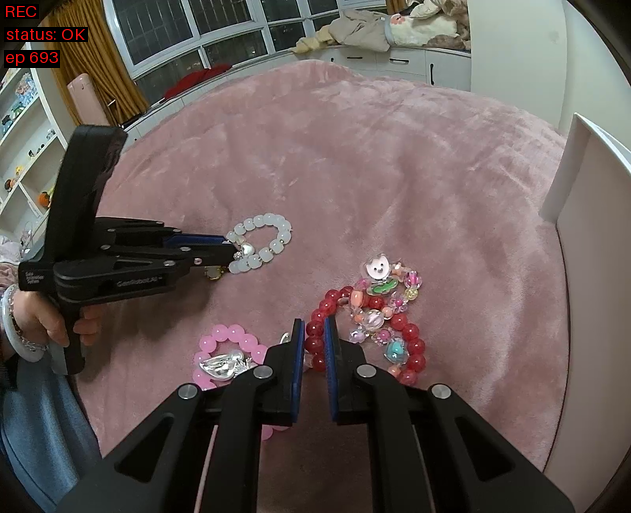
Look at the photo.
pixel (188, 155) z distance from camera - 29.9 cm
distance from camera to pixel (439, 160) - 19.0 cm
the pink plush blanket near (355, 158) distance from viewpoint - 22.0 cm
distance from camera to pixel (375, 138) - 23.5 cm
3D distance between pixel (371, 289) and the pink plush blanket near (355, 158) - 14.2 cm
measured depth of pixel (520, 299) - 10.7 cm
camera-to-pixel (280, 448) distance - 9.9 cm
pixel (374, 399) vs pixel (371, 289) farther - pixel (371, 289)
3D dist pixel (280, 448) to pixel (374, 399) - 7.5 cm
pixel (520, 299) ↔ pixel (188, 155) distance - 41.0 cm
